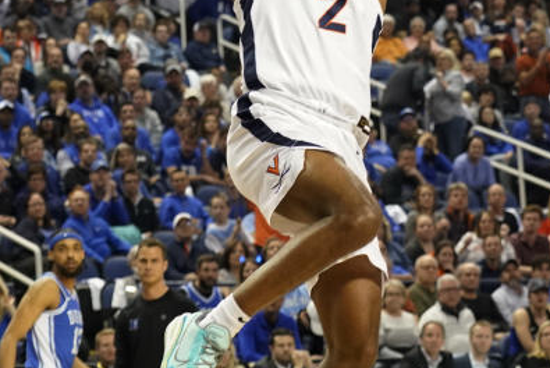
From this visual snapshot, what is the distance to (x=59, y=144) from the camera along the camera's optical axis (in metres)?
15.7

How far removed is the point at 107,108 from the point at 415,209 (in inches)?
129

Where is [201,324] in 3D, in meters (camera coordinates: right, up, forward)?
(-0.23, -0.44, 5.40)

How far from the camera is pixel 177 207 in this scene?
15.2 m

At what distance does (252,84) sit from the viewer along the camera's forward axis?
18.1 ft

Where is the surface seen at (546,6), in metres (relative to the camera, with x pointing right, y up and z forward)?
(3.91, 2.56, 24.13)

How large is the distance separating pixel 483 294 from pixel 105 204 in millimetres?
3370

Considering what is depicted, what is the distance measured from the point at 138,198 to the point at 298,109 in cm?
972

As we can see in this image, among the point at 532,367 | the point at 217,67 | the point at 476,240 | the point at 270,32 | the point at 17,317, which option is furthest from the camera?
the point at 217,67

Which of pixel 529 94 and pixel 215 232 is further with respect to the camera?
pixel 529 94

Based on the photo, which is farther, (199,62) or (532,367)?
(199,62)

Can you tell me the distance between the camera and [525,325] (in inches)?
528

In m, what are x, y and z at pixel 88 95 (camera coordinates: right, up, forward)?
(-1.78, 0.85, 16.38)

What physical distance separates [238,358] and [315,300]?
7.53 meters

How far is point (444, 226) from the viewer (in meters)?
15.3

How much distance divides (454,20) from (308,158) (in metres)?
16.0

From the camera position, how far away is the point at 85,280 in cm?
1367

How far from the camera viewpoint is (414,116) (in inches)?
681

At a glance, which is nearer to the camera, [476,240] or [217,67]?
[476,240]

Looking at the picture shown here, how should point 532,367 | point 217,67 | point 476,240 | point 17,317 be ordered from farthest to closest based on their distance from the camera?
point 217,67 → point 476,240 → point 532,367 → point 17,317

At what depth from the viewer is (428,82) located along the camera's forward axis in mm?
17854

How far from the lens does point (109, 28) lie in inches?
748

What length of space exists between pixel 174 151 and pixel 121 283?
2937 mm
